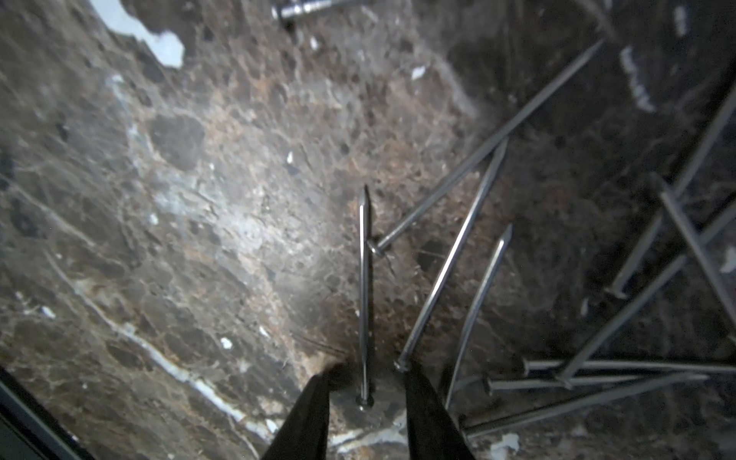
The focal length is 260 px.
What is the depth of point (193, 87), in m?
0.074
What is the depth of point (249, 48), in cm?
7.0
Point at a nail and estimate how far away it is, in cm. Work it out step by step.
Pixel: (487, 181)
Endpoints: (399, 370), (507, 139)
Size in the image = √((507 − 399)² + (370 − 139)²) = 255 px
True size ≈ 7.8 cm
Distance = focal length × true size / size in the image = 260 × 7.8 / 255 = 8.0 cm
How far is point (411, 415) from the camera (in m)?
0.085
